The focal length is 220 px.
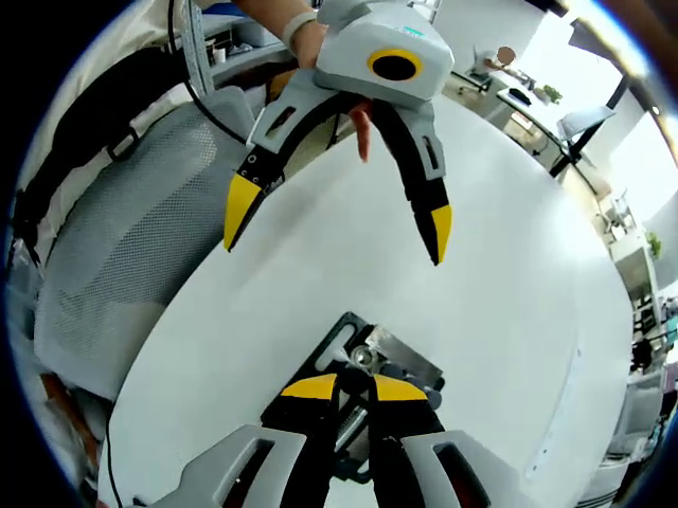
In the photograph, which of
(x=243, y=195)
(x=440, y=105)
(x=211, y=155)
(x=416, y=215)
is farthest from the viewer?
(x=440, y=105)

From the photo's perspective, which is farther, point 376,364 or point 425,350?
point 425,350

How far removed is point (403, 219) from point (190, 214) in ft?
0.91

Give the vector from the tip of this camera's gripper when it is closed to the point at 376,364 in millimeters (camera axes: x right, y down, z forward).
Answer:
(18, 16, 44)

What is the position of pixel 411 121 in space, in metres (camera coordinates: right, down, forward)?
(0.044, -0.104, 0.129)

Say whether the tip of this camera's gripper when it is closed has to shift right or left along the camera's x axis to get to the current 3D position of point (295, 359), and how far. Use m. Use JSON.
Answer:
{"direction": "left", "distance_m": 0.058}

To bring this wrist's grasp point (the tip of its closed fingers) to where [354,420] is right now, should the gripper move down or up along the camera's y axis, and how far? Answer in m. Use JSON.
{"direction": "down", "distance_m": 0.069}

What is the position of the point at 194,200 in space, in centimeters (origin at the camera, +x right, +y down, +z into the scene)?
(-19.5, -8.6, 22.5)

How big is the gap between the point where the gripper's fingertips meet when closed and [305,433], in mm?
72

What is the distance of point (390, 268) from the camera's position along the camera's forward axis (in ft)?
0.83

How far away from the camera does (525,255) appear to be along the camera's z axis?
28.9 cm

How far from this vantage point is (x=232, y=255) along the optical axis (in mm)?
239

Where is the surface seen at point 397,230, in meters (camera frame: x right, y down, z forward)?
(0.061, -0.048, 0.273)

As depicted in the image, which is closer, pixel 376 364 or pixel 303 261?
pixel 376 364

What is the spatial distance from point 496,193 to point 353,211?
0.911ft

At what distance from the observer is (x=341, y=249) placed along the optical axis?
0.840 feet

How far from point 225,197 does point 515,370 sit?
454mm

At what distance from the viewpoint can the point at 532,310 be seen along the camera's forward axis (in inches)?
10.02

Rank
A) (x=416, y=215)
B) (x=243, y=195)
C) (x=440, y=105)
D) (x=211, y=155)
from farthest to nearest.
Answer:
1. (x=440, y=105)
2. (x=211, y=155)
3. (x=416, y=215)
4. (x=243, y=195)

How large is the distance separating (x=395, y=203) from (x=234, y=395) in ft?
0.99

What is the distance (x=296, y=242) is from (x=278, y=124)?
15.0 centimetres

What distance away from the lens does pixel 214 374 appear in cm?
19.0

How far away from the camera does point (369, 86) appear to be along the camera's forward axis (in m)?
0.10

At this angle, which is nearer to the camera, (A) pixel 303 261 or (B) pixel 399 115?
(B) pixel 399 115

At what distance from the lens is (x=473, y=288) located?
25.6 cm

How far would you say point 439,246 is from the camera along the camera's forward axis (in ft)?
0.54

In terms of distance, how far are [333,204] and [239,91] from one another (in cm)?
19.3
